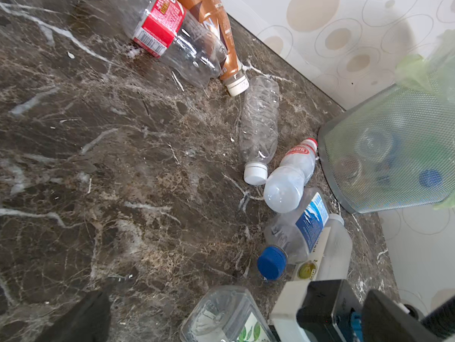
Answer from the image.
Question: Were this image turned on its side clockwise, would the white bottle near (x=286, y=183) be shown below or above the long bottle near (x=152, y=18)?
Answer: below

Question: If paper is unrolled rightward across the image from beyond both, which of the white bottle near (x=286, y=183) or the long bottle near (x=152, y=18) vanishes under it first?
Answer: the long bottle

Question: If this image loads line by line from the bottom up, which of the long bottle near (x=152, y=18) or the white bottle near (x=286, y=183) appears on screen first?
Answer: the white bottle

